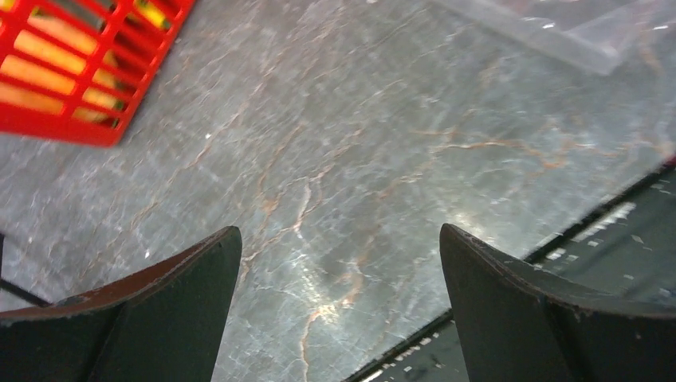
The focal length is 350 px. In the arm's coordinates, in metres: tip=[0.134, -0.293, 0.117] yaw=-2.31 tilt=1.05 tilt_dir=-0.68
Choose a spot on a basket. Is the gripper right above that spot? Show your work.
Basket: pixel (85, 47)
Spot straight below the gripper: (355, 240)
Gap right in the picture ~ -0.164 m
Gap up in the picture ~ 0.122 m
Picture right, in the arm's axes = (cos(yaw), sin(yaw)) = (cos(-2.31), sin(-2.31)) = (-0.674, -0.739)
Picture up, in the arm's axes = (-sin(yaw), cos(yaw)) = (0.739, -0.674)
Move = gap right * picture right + gap up * picture up = -0.164 * (-0.674, -0.739) + 0.122 * (0.739, -0.674) = (0.201, 0.039) m
New position = tip + move = (0.134, -0.293) + (0.201, 0.039) = (0.335, -0.254) m
Length of the move = sqrt(0.201**2 + 0.039**2) = 0.205 m
Lined up (within 0.02 m)? 0.205 >= 0.02, so no
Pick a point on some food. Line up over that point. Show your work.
Food: pixel (17, 68)
Spot straight below the gripper: (355, 240)
Gap right in the picture ~ -0.176 m
Gap up in the picture ~ 0.094 m
Picture right, in the arm's axes = (cos(yaw), sin(yaw)) = (cos(-2.31), sin(-2.31)) = (-0.674, -0.739)
Picture up, in the arm's axes = (-sin(yaw), cos(yaw)) = (0.739, -0.674)
Move = gap right * picture right + gap up * picture up = -0.176 * (-0.674, -0.739) + 0.094 * (0.739, -0.674) = (0.188, 0.067) m
New position = tip + move = (0.134, -0.293) + (0.188, 0.067) = (0.322, -0.226) m
Length of the move = sqrt(0.188**2 + 0.067**2) = 0.200 m
Lined up already (within 0.02 m)? 0.200 >= 0.02, so no
